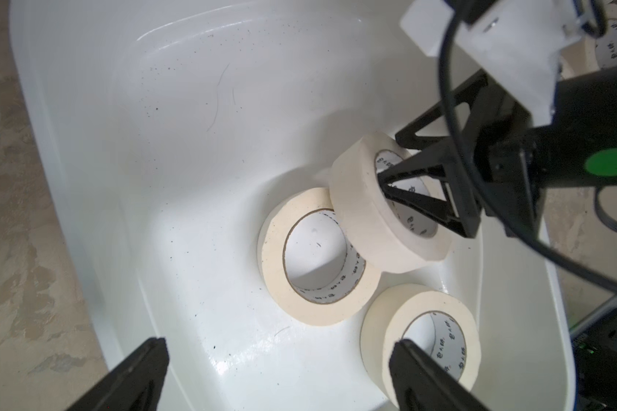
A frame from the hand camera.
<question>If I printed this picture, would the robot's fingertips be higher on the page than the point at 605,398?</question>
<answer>yes</answer>
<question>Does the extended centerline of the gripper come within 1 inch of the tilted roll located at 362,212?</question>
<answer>no</answer>
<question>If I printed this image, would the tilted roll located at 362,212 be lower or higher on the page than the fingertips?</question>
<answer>higher</answer>
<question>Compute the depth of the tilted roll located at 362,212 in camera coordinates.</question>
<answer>8 inches</answer>
